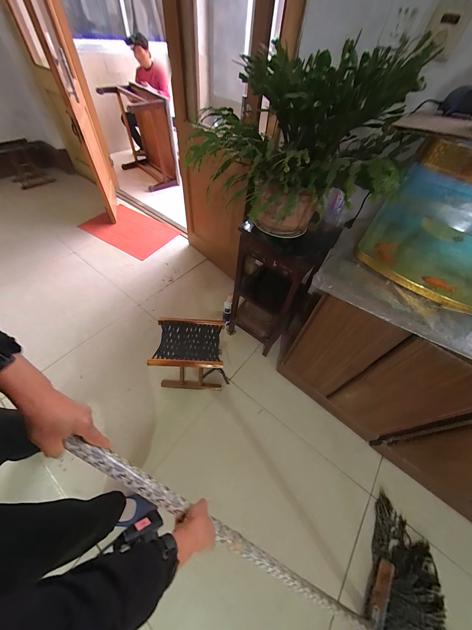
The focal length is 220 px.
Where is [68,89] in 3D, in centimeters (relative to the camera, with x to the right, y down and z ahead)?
(-108.1, -145.9, 140.9)

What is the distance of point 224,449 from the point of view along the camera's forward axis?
3.541 feet

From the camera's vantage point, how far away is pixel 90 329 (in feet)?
4.623

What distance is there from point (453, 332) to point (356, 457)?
81.8 cm

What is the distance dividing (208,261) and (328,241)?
119.7cm

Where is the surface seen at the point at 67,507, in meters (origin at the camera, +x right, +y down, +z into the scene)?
(-0.396, 0.453, 0.513)

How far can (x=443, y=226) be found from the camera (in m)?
0.659

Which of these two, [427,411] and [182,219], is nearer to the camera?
[427,411]

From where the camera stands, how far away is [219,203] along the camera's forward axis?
1.409m

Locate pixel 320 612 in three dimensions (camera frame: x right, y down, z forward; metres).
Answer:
(0.300, 1.059, 0.776)

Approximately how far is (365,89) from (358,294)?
0.450 meters

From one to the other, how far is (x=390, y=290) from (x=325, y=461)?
2.885 ft

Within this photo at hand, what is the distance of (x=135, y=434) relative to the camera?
1047 millimetres

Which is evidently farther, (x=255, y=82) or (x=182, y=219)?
(x=182, y=219)

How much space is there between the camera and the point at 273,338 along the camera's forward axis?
1279 mm

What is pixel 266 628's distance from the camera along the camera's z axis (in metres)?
0.765

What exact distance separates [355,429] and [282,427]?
0.358m

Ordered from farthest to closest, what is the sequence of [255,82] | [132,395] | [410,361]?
[132,395] → [410,361] → [255,82]

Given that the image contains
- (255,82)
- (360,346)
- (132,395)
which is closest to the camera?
(255,82)

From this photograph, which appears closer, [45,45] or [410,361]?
[410,361]

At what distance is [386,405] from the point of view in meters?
0.849

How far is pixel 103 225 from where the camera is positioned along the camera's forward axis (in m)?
2.013

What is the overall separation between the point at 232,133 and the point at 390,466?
151.5 cm
